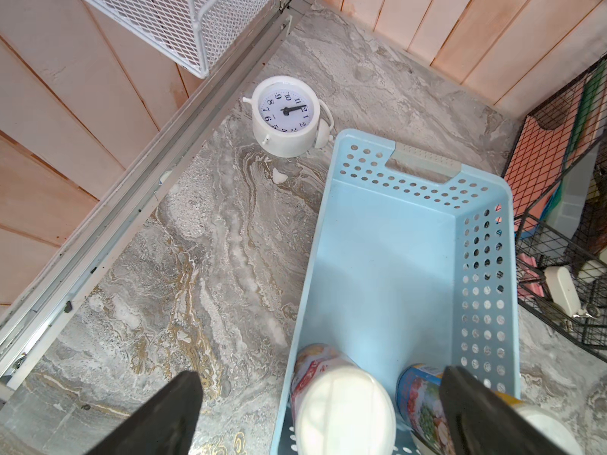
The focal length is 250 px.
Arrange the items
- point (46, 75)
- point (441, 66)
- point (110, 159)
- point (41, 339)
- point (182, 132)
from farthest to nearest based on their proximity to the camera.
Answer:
point (441, 66), point (182, 132), point (110, 159), point (41, 339), point (46, 75)

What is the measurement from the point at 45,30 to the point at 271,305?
0.977 feet

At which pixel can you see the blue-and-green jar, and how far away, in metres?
(423, 398), 0.229 metres

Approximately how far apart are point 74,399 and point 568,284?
21.68 inches

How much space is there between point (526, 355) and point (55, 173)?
0.579 meters

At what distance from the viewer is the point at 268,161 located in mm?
341

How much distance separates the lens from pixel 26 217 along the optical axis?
0.917 feet

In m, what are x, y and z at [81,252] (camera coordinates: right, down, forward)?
(-0.261, 0.028, 0.321)

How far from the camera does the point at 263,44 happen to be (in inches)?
15.78

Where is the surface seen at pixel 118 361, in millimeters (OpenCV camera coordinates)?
(-180, 124, 261)

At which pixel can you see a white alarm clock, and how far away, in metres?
[285, 114], 0.331 metres

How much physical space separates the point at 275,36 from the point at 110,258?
0.370 meters

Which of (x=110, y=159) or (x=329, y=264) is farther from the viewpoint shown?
(x=110, y=159)

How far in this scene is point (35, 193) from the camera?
27.6 centimetres

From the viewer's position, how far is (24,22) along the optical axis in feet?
0.697

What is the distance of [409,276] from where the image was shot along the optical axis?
1.035 feet

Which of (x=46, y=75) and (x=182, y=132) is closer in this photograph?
(x=46, y=75)

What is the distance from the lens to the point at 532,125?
38.4cm

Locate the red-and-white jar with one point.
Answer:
(342, 401)

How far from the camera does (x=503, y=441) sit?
5.9cm
